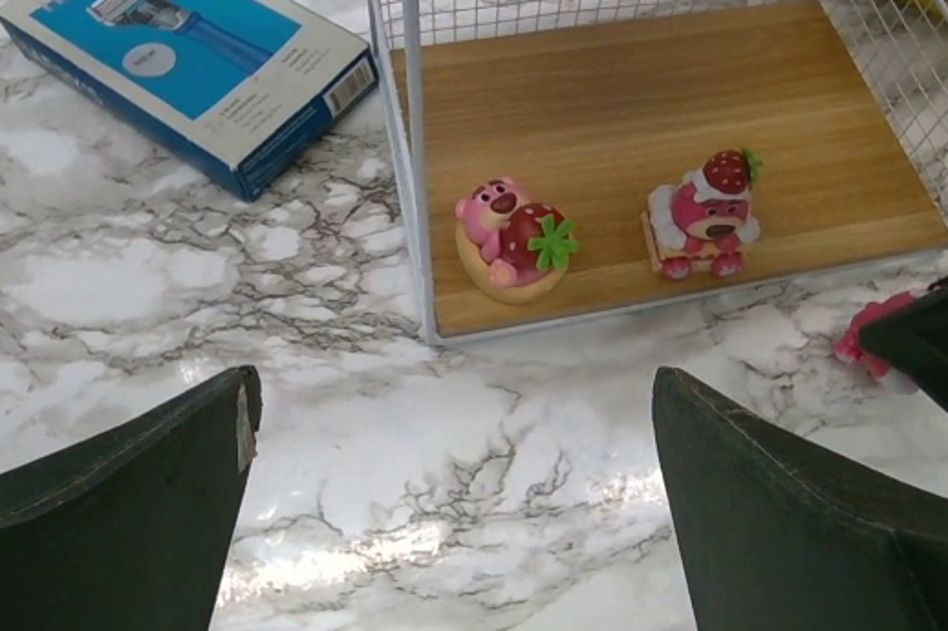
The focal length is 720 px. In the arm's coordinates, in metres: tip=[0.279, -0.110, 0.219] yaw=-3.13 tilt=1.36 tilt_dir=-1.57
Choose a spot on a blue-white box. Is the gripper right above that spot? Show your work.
Blue-white box: pixel (233, 75)
Where the gripper would land: (450, 543)
Error right in the picture ≈ -0.128 m
Error up in the picture ≈ 0.246 m
Picture right, in the arm's axes = (cos(yaw), sin(yaw)) = (cos(-3.13), sin(-3.13)) = (-1.000, -0.012)
Picture up, in the arm's axes = (-sin(yaw), cos(yaw)) = (0.012, -1.000)
Move = error right * picture right + error up * picture up = -0.128 * (-1.000, -0.012) + 0.246 * (0.012, -1.000) = (0.131, -0.244) m
New position = tip + move = (0.279, -0.110) + (0.131, -0.244) = (0.410, -0.354) m
Distance to move = sqrt(0.131^2 + (-0.244)^2) = 0.277 m
Lined up (within 0.02 m)? 0.277 >= 0.02, so no
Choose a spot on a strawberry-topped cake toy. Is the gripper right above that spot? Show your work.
Strawberry-topped cake toy: pixel (701, 224)
Where the gripper would land: (450, 543)
Error right in the picture ≈ 0.118 m
Error up in the picture ≈ 0.139 m
Picture right, in the arm's axes = (cos(yaw), sin(yaw)) = (cos(-3.13), sin(-3.13)) = (-1.000, -0.012)
Picture up, in the arm's axes = (-sin(yaw), cos(yaw)) = (0.012, -1.000)
Move = error right * picture right + error up * picture up = 0.118 * (-1.000, -0.012) + 0.139 * (0.012, -1.000) = (-0.116, -0.140) m
New position = tip + move = (0.279, -0.110) + (-0.116, -0.140) = (0.163, -0.250) m
Distance to move = sqrt((-0.116)^2 + (-0.140)^2) = 0.182 m
Lined up (within 0.02 m)? 0.182 >= 0.02, so no
